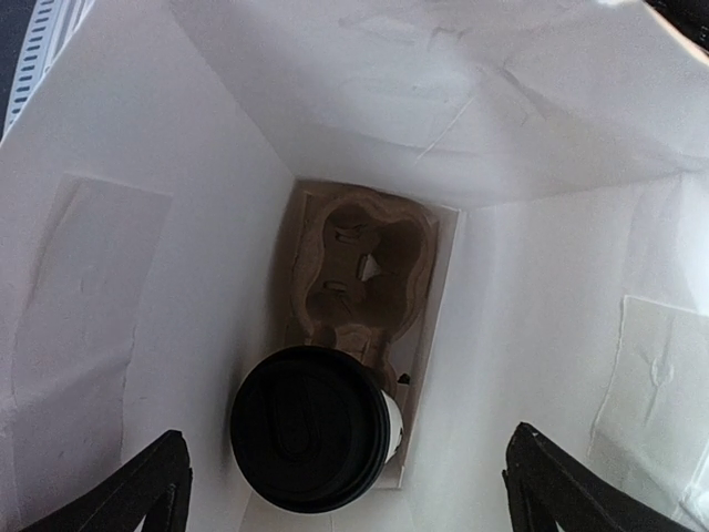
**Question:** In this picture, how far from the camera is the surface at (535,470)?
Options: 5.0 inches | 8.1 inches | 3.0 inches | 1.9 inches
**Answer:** 3.0 inches

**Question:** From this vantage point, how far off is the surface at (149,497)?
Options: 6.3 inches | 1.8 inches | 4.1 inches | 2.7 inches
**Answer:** 2.7 inches

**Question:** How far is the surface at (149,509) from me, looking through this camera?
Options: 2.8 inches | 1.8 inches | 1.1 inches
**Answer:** 2.8 inches

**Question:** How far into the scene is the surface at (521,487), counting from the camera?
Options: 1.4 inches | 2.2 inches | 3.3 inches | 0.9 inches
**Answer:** 3.3 inches

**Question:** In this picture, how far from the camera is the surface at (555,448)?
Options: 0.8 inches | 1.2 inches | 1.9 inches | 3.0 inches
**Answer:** 3.0 inches

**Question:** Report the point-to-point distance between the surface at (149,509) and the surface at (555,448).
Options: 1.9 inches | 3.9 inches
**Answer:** 3.9 inches

